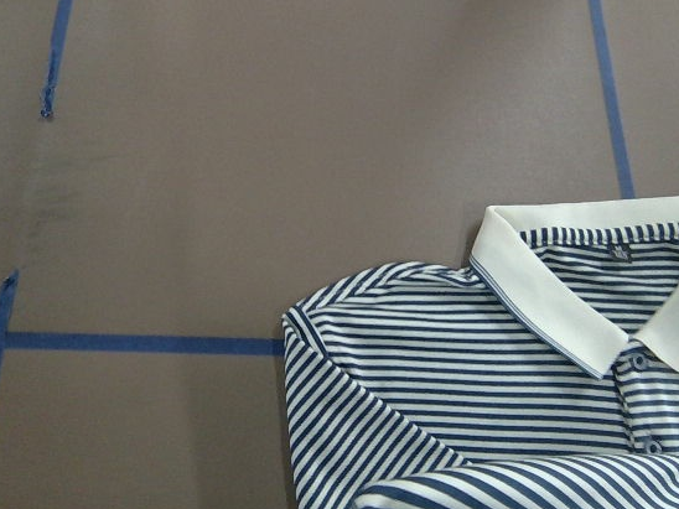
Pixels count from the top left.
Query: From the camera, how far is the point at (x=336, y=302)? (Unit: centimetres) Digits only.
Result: 32.6
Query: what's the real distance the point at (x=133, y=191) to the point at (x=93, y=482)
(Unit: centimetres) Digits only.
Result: 16.2
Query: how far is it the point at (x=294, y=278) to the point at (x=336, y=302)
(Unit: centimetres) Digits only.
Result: 2.9
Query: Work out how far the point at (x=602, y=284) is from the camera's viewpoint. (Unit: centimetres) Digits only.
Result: 34.3
